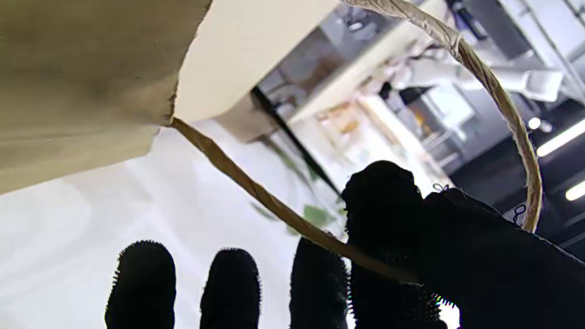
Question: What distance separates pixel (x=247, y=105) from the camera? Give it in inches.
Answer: 41.3 in

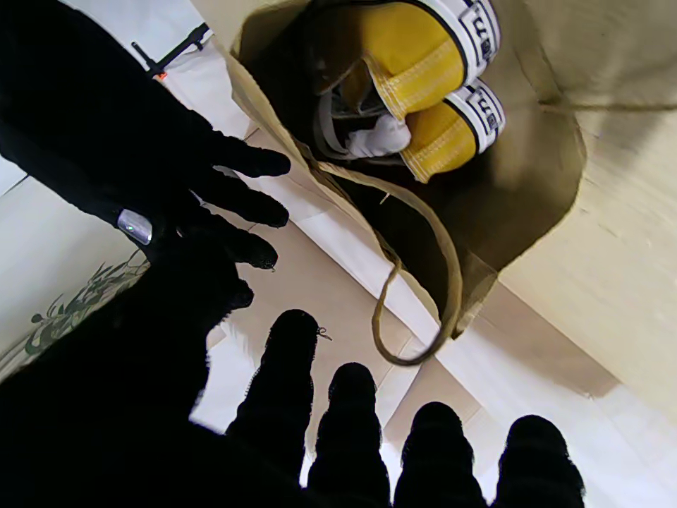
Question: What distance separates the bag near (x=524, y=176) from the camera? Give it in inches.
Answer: 10.7 in

